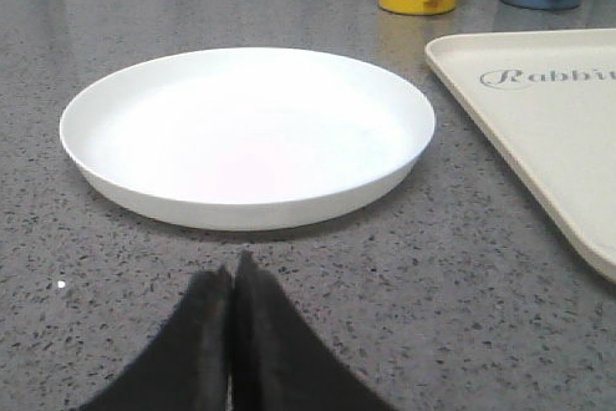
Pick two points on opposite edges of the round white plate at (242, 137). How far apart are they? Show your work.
Physical size ≈ 17.1 cm
Edge pixels: (61, 138), (429, 138)
Size in pixels = 429 − 61 = 368 px
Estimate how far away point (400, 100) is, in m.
0.328
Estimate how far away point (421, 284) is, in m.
0.217
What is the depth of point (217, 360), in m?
0.086
